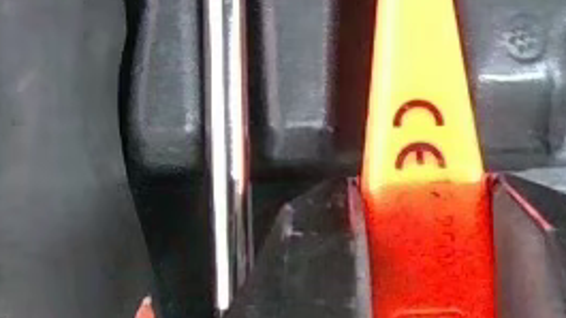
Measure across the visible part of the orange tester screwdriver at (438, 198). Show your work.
Real span ~ 1.4 cm
Endpoints: (362, 199), (490, 198)
Span in the image = sqrt((490 - 362)**2 + (199 - 198)**2) = 128 px
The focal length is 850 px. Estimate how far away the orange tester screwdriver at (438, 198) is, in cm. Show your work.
Distance = focal length * real span / span in the image = 850 * 1.4 / 128 = 9.3 cm
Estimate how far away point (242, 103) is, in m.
0.10
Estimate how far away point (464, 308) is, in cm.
9.3
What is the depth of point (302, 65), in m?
0.10
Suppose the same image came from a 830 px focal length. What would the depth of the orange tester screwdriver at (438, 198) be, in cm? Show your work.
Distance = focal length * real span / span in the image = 830 * 1.4 / 128 = 9.1 cm
